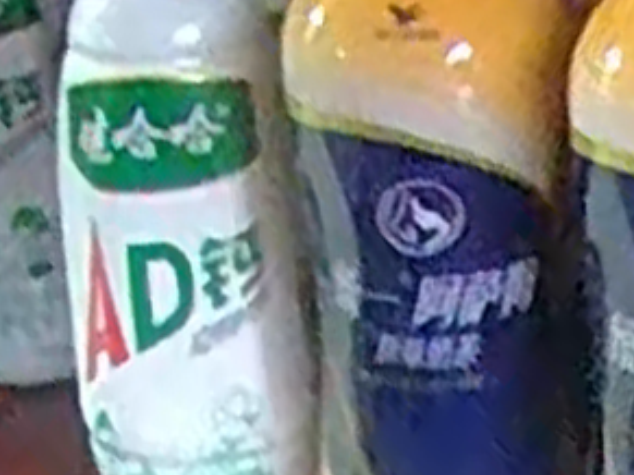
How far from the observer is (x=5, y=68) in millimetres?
556

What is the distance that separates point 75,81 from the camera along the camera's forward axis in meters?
0.394

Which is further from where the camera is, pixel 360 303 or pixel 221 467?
pixel 221 467

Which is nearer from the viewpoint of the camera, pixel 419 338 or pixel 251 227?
pixel 419 338

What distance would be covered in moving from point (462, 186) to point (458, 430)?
0.056 meters

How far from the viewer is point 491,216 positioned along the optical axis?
13.90 inches

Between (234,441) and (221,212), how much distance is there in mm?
60

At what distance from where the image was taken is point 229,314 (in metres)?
0.407

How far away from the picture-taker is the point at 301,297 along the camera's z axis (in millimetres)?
400

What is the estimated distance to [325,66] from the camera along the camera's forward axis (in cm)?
35.6

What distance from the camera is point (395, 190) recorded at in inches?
13.66

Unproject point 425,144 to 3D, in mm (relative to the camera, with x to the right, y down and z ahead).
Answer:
(22, -19, 344)

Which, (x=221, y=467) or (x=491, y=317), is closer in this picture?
(x=491, y=317)

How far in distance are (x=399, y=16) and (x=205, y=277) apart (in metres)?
0.094

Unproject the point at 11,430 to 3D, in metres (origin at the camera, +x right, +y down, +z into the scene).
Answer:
(-0.101, 0.064, 0.563)

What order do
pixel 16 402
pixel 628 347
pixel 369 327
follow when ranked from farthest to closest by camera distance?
pixel 16 402 → pixel 369 327 → pixel 628 347

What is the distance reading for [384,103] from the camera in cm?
34.7

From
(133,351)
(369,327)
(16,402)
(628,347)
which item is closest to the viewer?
(628,347)

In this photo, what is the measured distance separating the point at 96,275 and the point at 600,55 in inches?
5.98

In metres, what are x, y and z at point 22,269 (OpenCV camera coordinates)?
(-0.099, 0.011, 0.575)

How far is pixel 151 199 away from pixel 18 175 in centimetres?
18.1

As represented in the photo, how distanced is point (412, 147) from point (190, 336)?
0.305 ft

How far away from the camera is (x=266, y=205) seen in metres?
0.395
